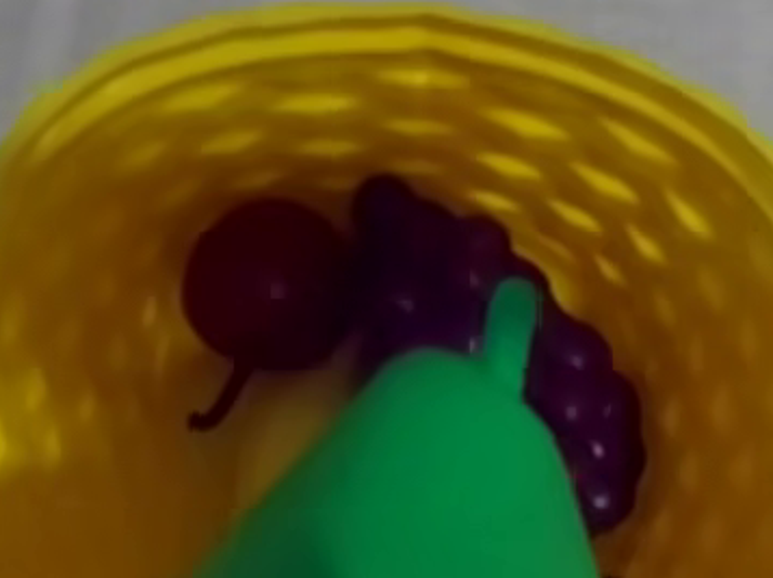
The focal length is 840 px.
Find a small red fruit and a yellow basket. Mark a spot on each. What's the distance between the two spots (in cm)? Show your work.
Small red fruit: pixel (263, 280), depth ≈ 24.0 cm
Yellow basket: pixel (72, 215), depth ≈ 20.6 cm
Difference in the image plane ≈ 4.9 cm
Depth difference = 24.0 - 20.6 = 3.4 cm
Total distance = √(difference in the image plane² + depth difference²) = √(4.9² + 3.4²) = 6.0 cm
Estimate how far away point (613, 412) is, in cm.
23.4
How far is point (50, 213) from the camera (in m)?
0.20
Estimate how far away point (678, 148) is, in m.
0.19
